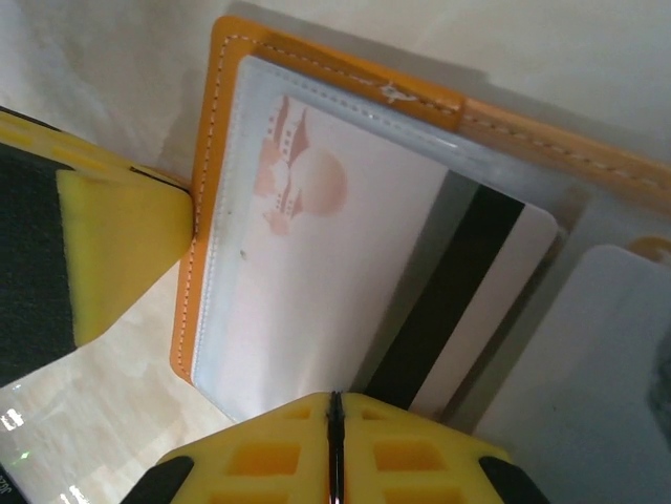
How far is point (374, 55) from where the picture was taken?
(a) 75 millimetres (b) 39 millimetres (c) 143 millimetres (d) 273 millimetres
a
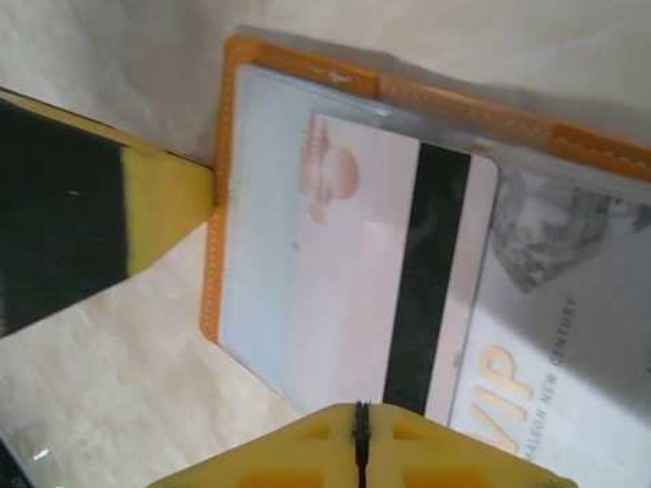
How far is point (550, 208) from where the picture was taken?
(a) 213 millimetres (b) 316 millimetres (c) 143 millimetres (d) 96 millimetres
d
